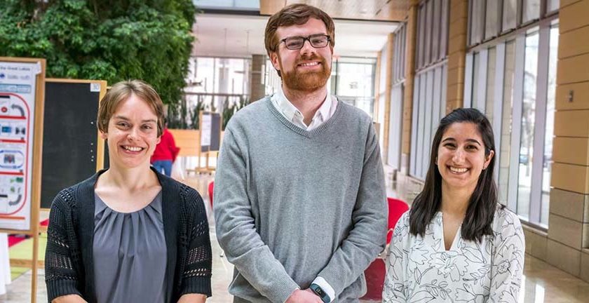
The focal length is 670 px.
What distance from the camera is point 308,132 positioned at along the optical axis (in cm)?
208

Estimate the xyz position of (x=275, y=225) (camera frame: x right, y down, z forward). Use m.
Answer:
(-0.06, 0.22, 2.03)

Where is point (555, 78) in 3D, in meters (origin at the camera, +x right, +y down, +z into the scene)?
(3.11, -0.87, 7.94)

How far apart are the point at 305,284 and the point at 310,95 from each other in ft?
1.94

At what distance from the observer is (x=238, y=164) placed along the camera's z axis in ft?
6.77

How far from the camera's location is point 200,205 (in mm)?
2123

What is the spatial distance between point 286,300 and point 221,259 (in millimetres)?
5048

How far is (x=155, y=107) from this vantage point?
2.08 meters

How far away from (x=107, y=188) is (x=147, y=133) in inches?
8.4

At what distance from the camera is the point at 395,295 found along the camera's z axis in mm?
2162

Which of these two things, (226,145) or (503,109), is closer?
(226,145)

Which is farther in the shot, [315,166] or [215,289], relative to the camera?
[215,289]

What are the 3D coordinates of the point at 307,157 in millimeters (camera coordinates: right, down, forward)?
(40, 18, 2051)

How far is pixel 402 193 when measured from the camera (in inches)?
587

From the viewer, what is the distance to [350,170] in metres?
2.09

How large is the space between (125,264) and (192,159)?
2328 centimetres

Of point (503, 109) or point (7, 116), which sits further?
point (503, 109)

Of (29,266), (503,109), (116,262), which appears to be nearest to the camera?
(116,262)

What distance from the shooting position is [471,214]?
2.15 metres

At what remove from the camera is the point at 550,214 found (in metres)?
7.64

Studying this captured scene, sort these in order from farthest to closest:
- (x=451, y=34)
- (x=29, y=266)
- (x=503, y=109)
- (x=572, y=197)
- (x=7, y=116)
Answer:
1. (x=451, y=34)
2. (x=503, y=109)
3. (x=572, y=197)
4. (x=29, y=266)
5. (x=7, y=116)

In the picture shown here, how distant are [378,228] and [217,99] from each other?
109 ft

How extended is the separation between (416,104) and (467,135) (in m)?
16.8
